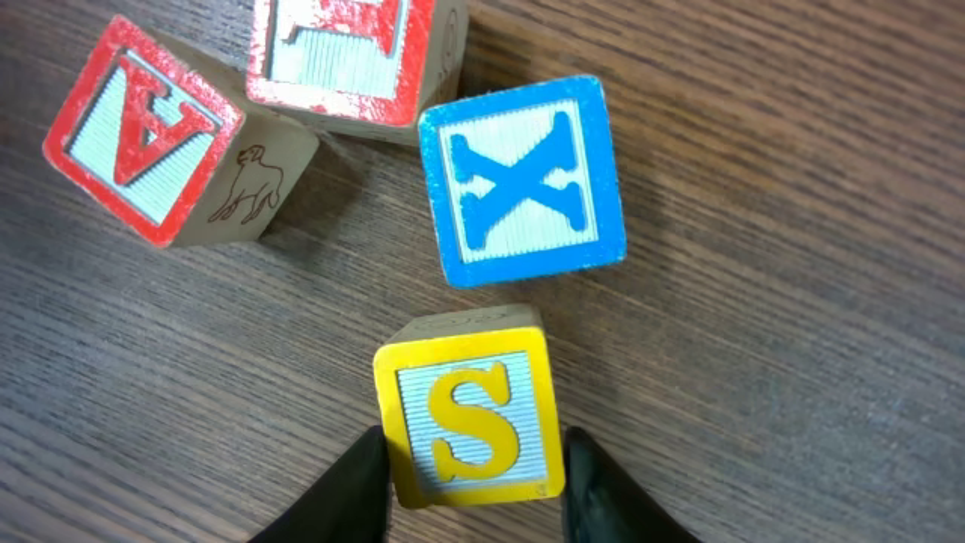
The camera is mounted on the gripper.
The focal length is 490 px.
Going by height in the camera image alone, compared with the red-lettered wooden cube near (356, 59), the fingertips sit lower.
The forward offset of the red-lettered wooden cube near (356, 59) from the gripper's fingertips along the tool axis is 1.4cm.
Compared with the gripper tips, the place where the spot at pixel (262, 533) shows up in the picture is lower.
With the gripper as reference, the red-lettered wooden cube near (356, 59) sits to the left.
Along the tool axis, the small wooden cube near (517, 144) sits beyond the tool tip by 0.7cm.
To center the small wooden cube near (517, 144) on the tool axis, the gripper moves 0.6cm to the right and 5.7cm up.
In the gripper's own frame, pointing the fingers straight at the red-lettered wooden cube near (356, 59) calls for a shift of 1.9cm to the left and 6.9cm up.
